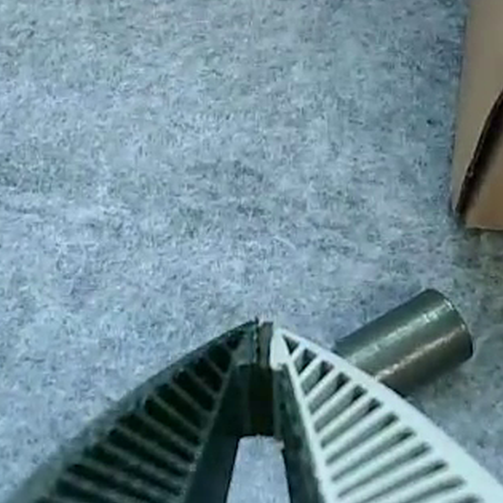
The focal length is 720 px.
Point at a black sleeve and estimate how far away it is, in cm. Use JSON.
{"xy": [409, 339], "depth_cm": 14.9}
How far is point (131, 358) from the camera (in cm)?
16.2
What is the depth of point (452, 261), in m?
0.172
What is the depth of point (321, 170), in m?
0.183
